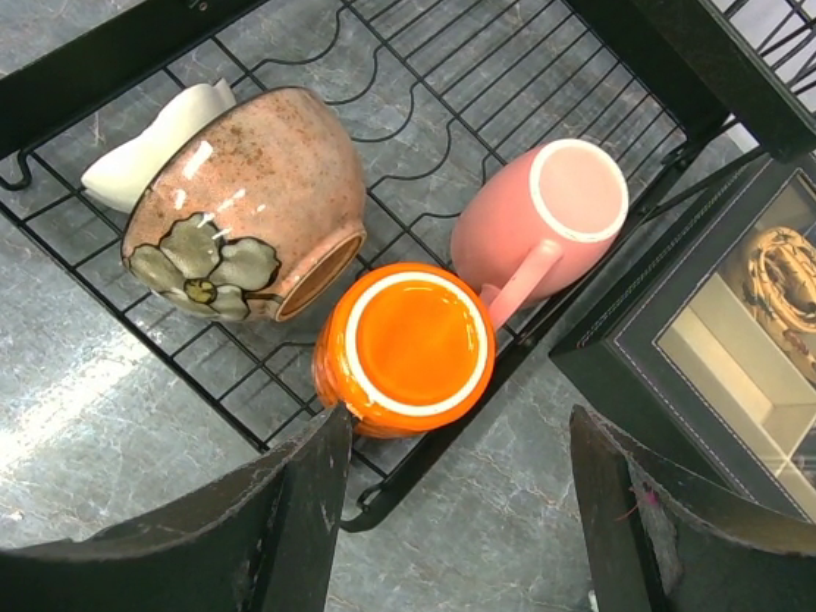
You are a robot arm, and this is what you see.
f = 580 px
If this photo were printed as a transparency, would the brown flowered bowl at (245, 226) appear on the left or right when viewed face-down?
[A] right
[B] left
A
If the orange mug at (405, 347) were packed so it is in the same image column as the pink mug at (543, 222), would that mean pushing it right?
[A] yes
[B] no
A
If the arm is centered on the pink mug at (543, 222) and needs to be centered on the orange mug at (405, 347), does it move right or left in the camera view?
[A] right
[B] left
B
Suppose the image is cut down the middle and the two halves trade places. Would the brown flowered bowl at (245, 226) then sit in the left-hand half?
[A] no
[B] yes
A
